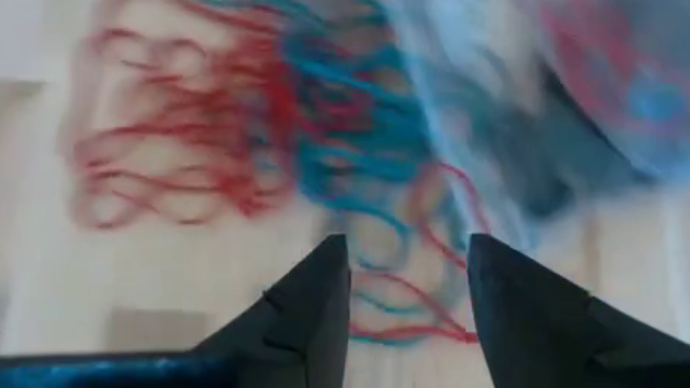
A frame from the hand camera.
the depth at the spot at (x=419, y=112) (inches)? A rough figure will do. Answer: about 9 inches
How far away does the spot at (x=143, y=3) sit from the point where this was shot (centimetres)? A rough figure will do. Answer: about 25 centimetres
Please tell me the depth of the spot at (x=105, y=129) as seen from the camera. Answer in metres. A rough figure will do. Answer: about 0.23 metres
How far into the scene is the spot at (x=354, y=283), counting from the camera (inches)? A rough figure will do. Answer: about 9 inches
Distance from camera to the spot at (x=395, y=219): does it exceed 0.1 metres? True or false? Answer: true
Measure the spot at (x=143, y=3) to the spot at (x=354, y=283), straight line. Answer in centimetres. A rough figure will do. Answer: about 18 centimetres
